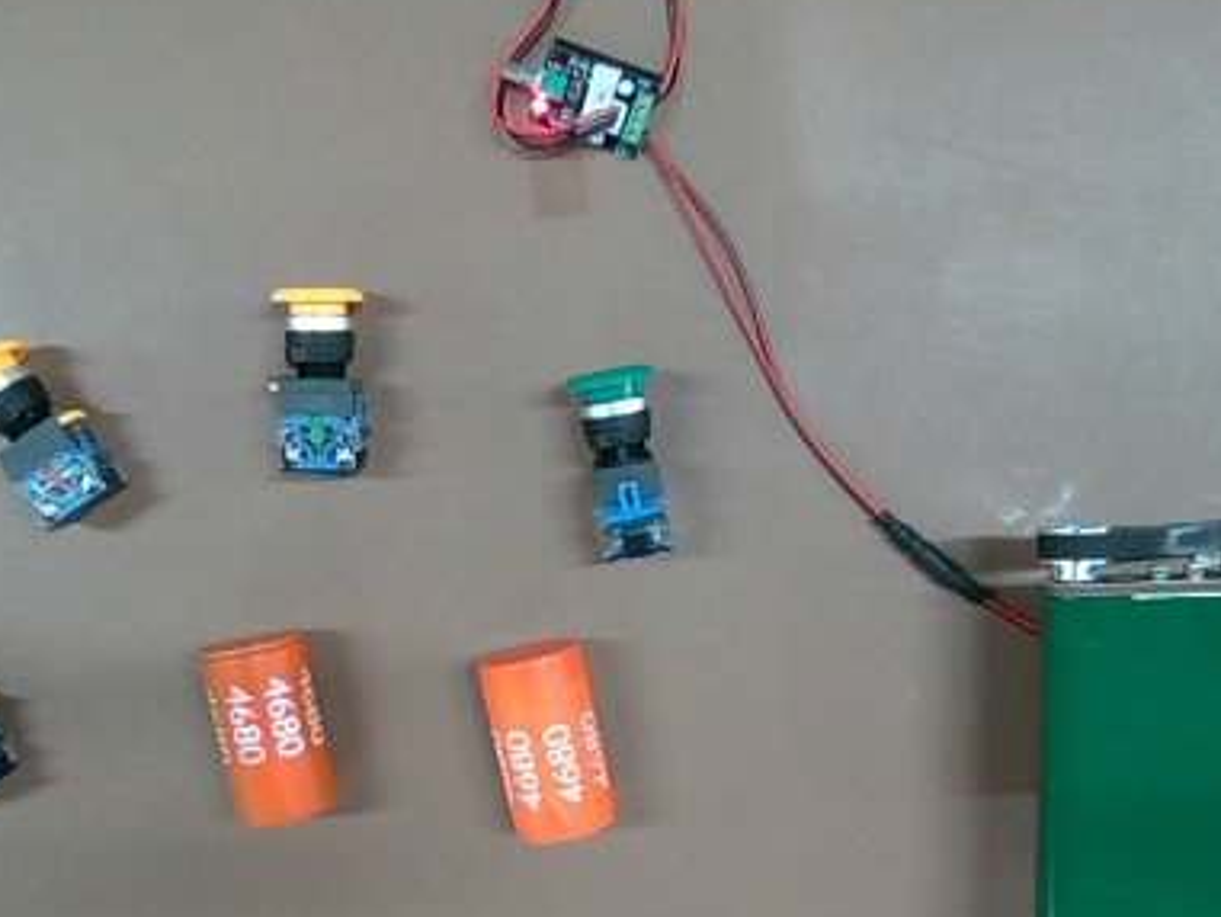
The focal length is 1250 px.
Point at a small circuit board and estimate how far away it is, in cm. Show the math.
Location: (588, 91)
Edge pixels: (536, 74), (649, 120)
Span in pixels = sqrt((649 - 536)^2 + (120 - 74)^2) = 122 px
Actual span: about 5.1 cm
Distance from the camera = focal length * actual span / span in pixels = 1250 * 5.1 / 122 = 52.3 cm
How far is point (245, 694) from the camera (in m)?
0.53
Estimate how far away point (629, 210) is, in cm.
53.2
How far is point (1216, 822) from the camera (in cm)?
49.3
